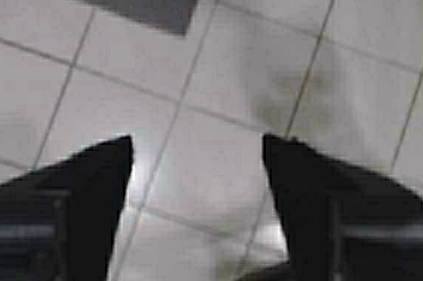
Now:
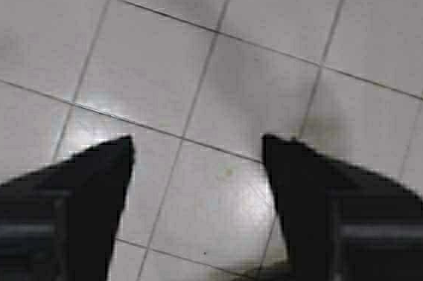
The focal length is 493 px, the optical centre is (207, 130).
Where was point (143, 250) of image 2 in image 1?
out of view
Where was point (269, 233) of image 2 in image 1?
out of view
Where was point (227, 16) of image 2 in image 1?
[297, 124]
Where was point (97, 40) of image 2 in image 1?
[166, 145]
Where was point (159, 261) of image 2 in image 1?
out of view
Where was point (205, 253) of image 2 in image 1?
out of view
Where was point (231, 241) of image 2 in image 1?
out of view
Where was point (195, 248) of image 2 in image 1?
out of view
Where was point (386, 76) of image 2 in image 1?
out of view
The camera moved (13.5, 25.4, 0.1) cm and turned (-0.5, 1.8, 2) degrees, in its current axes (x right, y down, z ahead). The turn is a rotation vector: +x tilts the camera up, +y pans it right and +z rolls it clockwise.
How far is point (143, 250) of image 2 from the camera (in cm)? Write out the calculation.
In image 1: out of view, so can't triangulate
Estimated depth ≈ 121.4 cm
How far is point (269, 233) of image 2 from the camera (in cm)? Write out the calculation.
In image 1: out of view, so can't triangulate
Estimated depth ≈ 123.4 cm
